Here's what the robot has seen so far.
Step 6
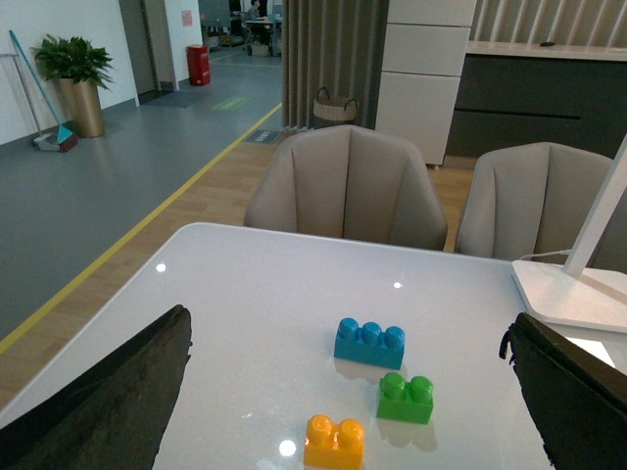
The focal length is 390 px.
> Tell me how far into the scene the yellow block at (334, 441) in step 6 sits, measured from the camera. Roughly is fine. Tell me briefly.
Roughly 40 centimeters from the viewpoint.
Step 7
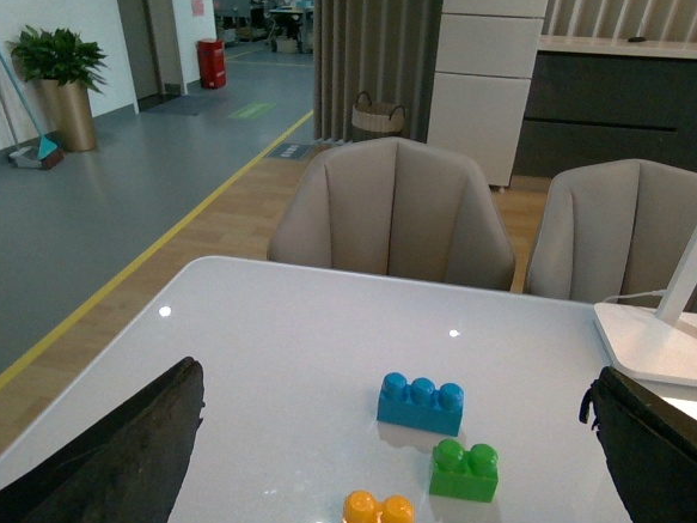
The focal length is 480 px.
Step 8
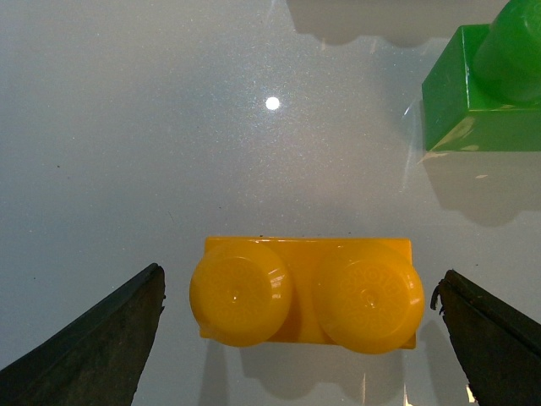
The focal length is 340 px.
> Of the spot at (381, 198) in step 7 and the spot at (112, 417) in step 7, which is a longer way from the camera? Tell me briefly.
Farther: the spot at (381, 198) in step 7
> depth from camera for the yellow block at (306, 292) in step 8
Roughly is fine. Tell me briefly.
Looks like 9 centimeters.
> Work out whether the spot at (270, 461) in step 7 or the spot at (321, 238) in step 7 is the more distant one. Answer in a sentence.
The spot at (321, 238) in step 7 is further.
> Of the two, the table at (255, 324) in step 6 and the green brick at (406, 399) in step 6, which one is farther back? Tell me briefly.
The table, I'd say.
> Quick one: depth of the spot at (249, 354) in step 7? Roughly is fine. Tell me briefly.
Around 66 centimeters.
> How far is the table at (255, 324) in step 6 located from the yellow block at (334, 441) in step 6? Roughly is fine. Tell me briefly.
Roughly 26 centimeters in a straight line.
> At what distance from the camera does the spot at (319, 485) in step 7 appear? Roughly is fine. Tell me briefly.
Looks like 48 centimeters.
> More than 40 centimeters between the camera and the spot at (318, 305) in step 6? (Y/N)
Y
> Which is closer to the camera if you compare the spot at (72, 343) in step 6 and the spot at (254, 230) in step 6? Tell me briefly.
The spot at (72, 343) in step 6.
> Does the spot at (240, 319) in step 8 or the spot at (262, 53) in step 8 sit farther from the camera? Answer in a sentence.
The spot at (262, 53) in step 8 is the more distant one.
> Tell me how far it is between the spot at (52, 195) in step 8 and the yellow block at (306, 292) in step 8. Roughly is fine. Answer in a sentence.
That's roughly 13 centimeters.
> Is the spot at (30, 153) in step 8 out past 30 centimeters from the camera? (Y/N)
N
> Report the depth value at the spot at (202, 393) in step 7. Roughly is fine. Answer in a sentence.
It's 10 centimeters away.
